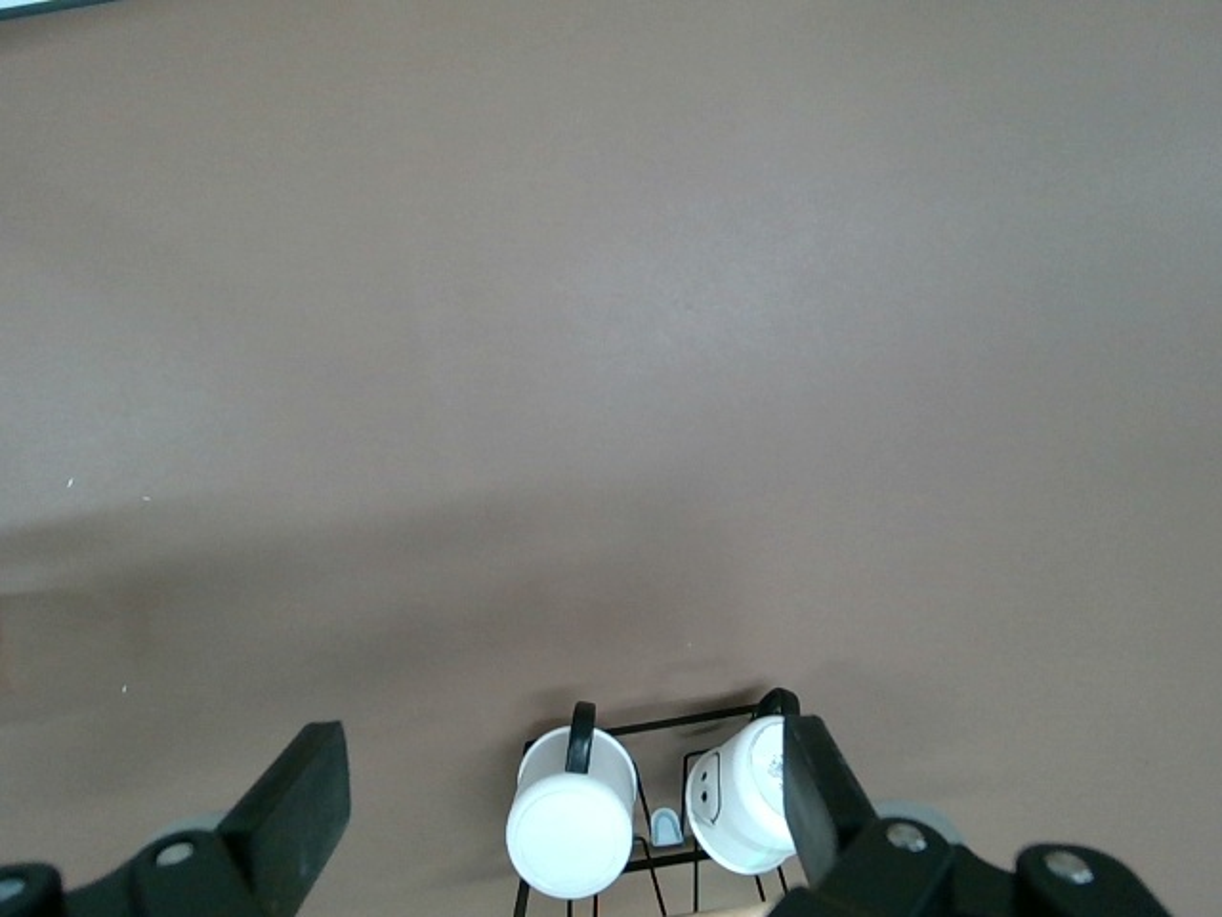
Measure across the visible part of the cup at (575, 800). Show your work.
Physical span ≈ 8.1 cm
Edges: (518, 788), (630, 813)
Apparent span = sqrt((630 - 518)^2 + (813 - 788)^2) = 115 px
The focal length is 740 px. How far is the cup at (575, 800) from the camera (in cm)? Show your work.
Distance = focal length * physical span / apparent span = 740 * 8.1 / 115 = 52.1 cm
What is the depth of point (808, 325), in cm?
60.8
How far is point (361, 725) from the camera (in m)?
0.648
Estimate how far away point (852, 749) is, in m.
0.651
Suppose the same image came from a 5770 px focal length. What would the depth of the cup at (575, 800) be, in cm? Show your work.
Distance = focal length * physical span / apparent span = 5770 * 8.1 / 115 = 406.4 cm
